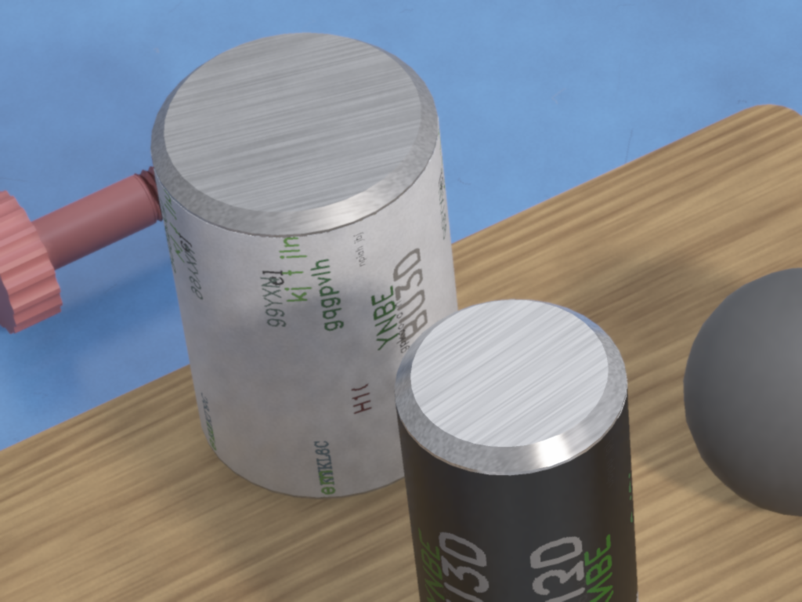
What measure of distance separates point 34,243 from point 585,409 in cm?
24.5

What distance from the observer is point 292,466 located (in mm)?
938

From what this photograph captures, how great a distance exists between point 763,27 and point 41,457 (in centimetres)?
26.3

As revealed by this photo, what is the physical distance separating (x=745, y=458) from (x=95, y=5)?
0.990 ft

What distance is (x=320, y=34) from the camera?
91.6cm

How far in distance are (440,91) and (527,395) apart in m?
0.281

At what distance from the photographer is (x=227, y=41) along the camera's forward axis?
1.082 metres

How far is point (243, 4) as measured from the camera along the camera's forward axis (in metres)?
1.093

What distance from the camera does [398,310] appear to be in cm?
90.4

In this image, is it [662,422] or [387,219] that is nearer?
[387,219]

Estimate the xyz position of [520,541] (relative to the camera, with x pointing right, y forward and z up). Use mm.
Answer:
(27, 799, -55)

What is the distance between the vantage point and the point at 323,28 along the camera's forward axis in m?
1.082

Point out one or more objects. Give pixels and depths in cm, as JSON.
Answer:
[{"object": "can", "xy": [304, 253], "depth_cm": 87.7}]

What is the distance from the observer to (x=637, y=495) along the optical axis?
3.095 ft

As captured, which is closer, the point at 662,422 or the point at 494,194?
the point at 662,422

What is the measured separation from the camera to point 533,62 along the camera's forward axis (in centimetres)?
106.4

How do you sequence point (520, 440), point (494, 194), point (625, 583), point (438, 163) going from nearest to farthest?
point (520, 440) → point (625, 583) → point (438, 163) → point (494, 194)

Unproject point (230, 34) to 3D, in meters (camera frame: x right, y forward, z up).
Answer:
(-0.053, 1.084, 0.082)
